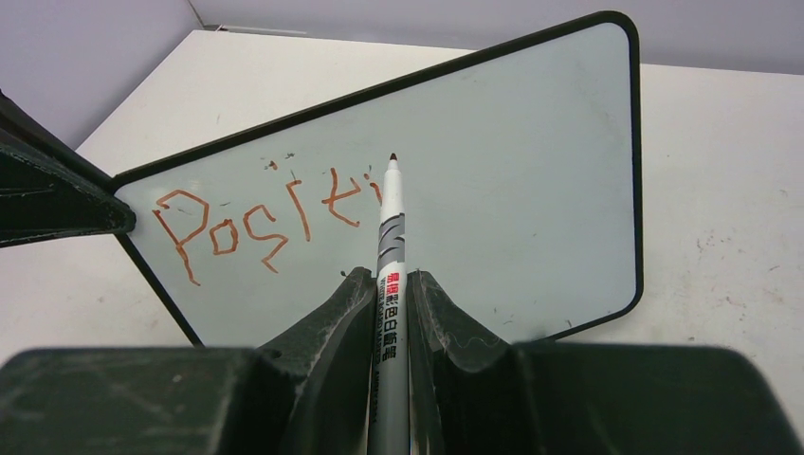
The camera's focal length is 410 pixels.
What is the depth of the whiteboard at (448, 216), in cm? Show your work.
True size ≈ 29.4 cm
Endpoints: (167, 308), (639, 155)
Apparent size = sqrt((639 - 167)^2 + (308 - 155)^2) = 496 px
Distance = focal length * true size / apparent size = 410 * 29.4 / 496 = 24.3 cm
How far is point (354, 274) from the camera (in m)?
0.132
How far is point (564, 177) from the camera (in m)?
0.245
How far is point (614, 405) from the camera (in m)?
0.029
